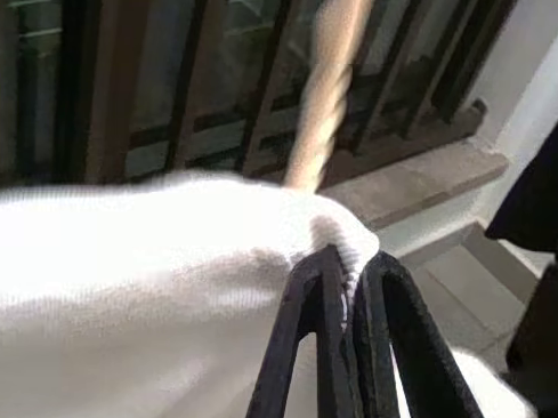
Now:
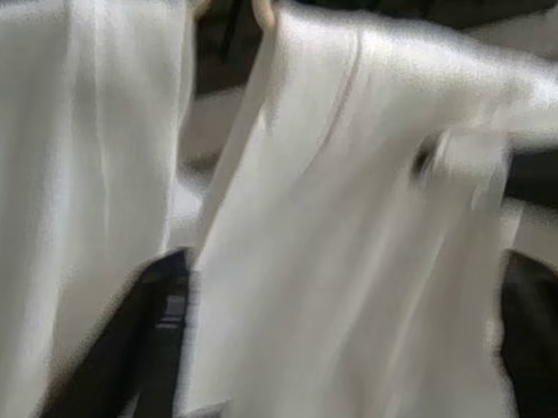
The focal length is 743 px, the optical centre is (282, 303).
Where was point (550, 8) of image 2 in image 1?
[471, 135]
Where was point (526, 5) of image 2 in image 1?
[448, 135]
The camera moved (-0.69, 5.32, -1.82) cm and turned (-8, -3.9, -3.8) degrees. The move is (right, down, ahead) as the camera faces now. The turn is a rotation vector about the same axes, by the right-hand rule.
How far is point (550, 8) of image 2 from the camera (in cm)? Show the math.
Match in image 1: (471, 135)
Lens distortion: small
Corrected for the turn = (471, 135) rotated by (8, 3.9, 3.8) degrees = (550, 33)
Parallax in y = 33 − 8 = 25 px
Pixels from centre = 33 − 303 = -270 px
Depth = (focal length × move down − pixels from centre × move ahead) / parallax = (743 × 5.32 − (-270) × (-1.82)) / 25 = (3952.76 − 491.4) / 25 = 3461.36 / 25 = 138.5 cm
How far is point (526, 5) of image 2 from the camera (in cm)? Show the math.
Match in image 1: (448, 135)
Lens distortion: small
Corrected for the turn = (448, 135) rotated by (8, 3.9, 3.8) degrees = (525, 31)
Parallax in y = 31 − 5 = 26 px
Pixels from centre = 31 − 303 = -272 px
Depth = (focal length × move down − pixels from centre × move ahead) / parallax = (743 × 5.32 − (-272) × (-1.82)) / 26 = (3952.76 − 495.04) / 26 = 3457.72 / 26 = 133.0 cm
